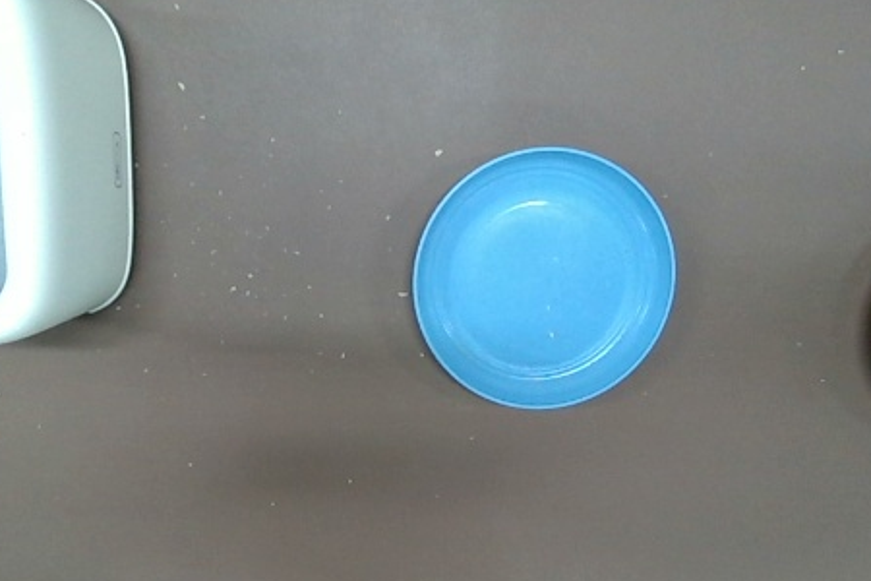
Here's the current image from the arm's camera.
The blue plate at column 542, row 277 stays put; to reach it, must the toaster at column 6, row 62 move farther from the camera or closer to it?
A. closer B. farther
B. farther

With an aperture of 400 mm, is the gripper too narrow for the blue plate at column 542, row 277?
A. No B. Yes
A. No

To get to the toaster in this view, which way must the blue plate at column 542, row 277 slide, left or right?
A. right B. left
B. left

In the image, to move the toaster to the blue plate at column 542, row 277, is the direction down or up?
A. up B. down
B. down

